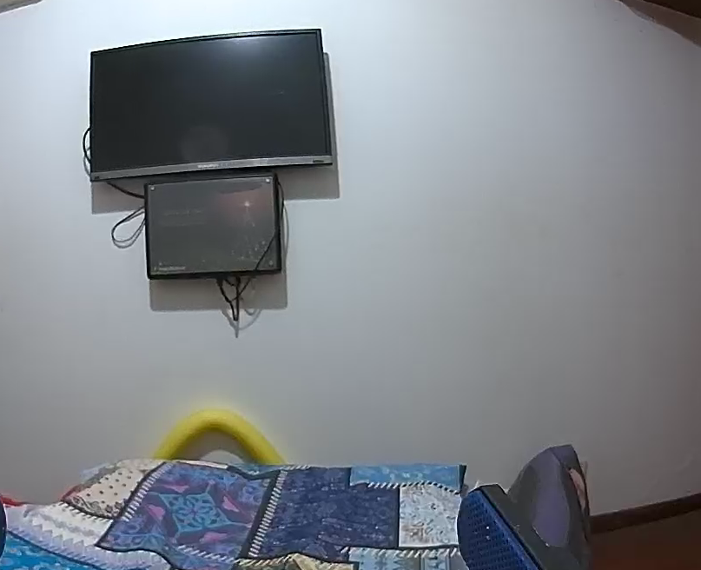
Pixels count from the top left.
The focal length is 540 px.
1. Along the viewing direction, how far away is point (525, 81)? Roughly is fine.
166 cm
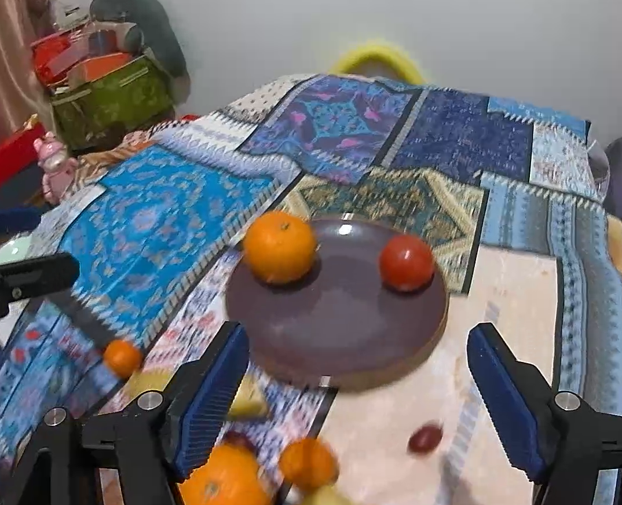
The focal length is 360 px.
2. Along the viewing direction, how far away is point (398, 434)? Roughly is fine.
23 cm
